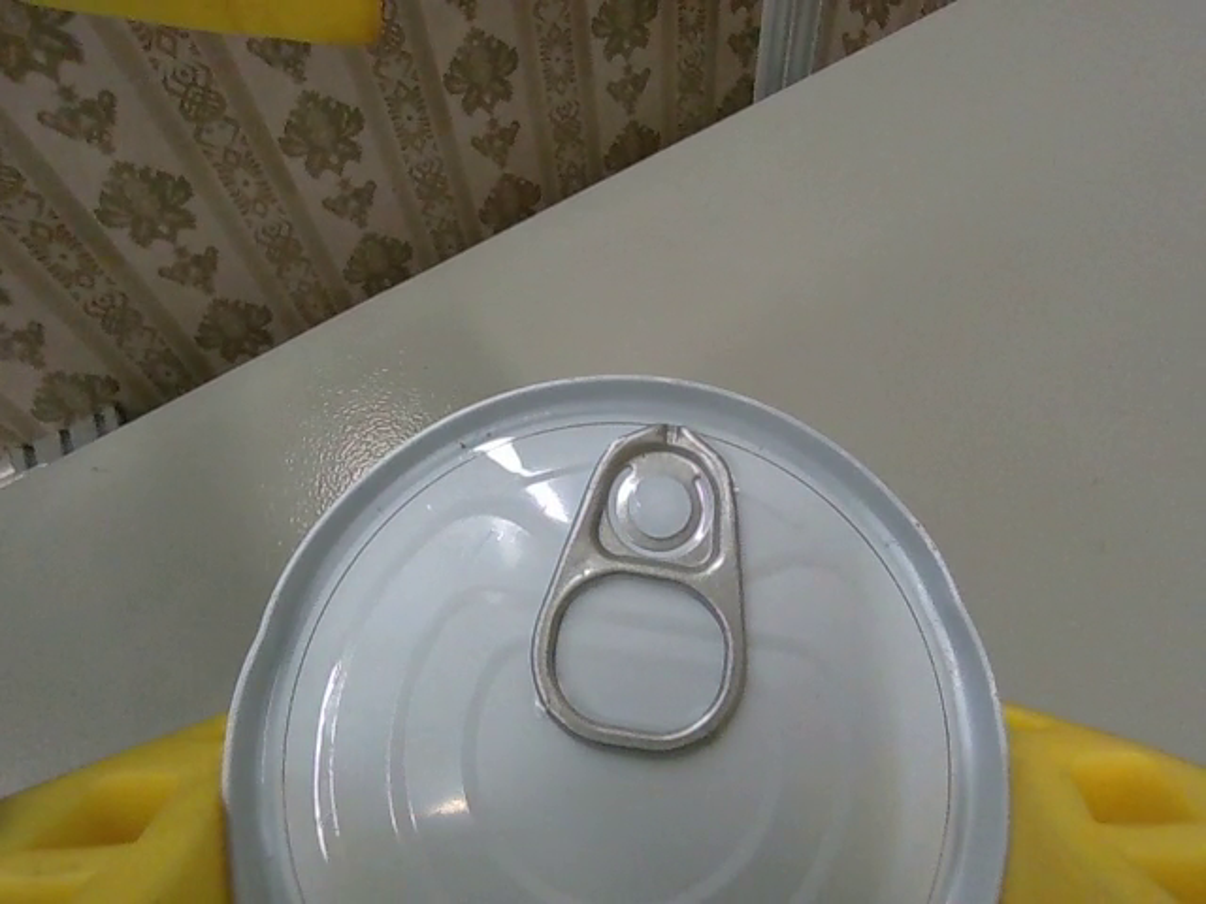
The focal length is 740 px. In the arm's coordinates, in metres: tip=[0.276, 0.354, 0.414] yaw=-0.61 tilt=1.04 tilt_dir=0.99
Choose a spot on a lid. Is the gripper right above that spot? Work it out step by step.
Lid: at (596, 650)
Spot straight below the gripper: (617, 731)
Error right in the image: about -0.001 m
Error up in the image: about 0.002 m
Image right, in the arm's axes = (cos(yaw), sin(yaw)) = (cos(-0.61), sin(-0.61)) = (0.820, -0.573)
Image up, in the arm's axes = (-sin(yaw), cos(yaw)) = (0.573, 0.820)
Move = error right * image right + error up * image up = -0.001 * (0.820, -0.573) + 0.002 * (0.573, 0.820) = (0.000, 0.002) m
New position = tip + move = (0.276, 0.354) + (0.000, 0.002) = (0.276, 0.356) m
Length of the move = sqrt(0.000^2 + 0.002^2) = 0.002 m
Lined up (within 0.02 m)? 0.002 < 0.02, so yes
